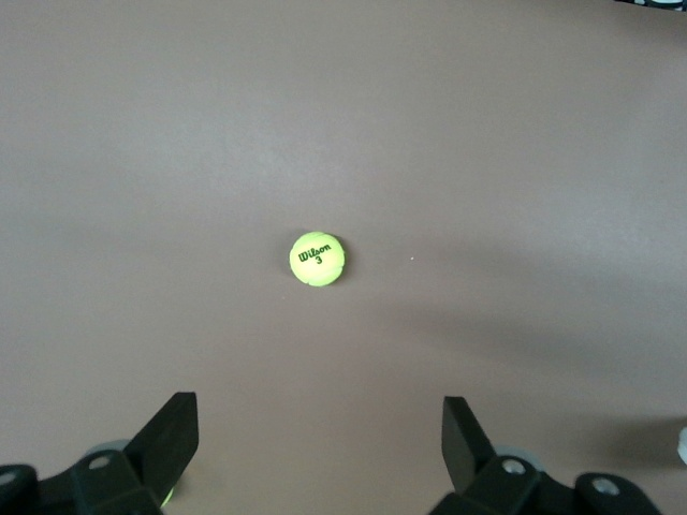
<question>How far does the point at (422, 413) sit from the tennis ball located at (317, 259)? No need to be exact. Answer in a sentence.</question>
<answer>The actual distance between the tennis ball located at (317, 259) and the point at (422, 413) is close to 11 in.</answer>
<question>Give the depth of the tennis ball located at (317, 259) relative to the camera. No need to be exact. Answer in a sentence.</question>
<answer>The photo places the tennis ball located at (317, 259) at a depth of 20 in.</answer>
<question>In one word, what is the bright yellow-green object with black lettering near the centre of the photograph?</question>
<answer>Ball</answer>
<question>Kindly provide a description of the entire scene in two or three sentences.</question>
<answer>A yellow-green tennis ball marked "Wilson 3" lies on a smooth, greyish surface with soft reflections and shadows. Two black gripper fingers extend into view from the lower edge, and a sliver of something yellow-green is visible beside the left one. A dark object is partly visible at the upper right corner, and a small pale object appears at the right edge.</answer>
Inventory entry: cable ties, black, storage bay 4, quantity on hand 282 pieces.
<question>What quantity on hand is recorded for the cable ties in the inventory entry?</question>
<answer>The recorded quantity on hand is 282 pieces.</answer>
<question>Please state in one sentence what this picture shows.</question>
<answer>The picture shows a yellow-green Wilson tennis ball resting on a plain greyish surface, with the black fingers of a gripper visible at the bottom.</answer>
